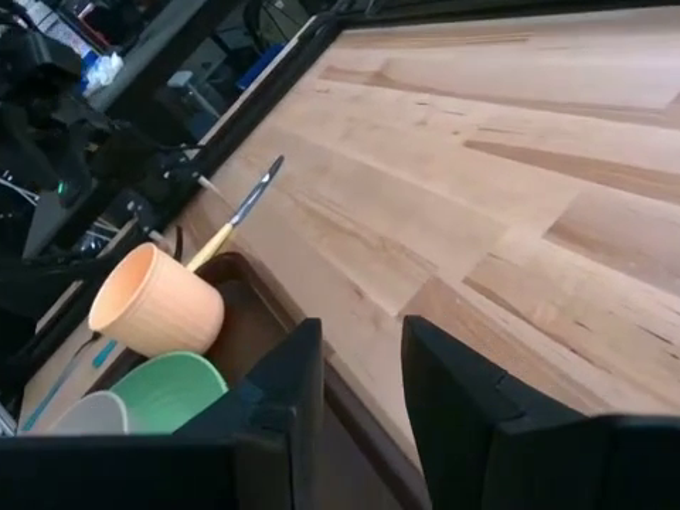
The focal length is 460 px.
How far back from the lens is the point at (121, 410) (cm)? ~29.3cm
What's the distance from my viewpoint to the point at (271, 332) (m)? ~0.367m
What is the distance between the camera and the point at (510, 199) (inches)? ~11.8in
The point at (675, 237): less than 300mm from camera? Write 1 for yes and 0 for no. 1
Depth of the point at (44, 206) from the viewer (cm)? ~110.9cm
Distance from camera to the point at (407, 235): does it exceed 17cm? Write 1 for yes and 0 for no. 1
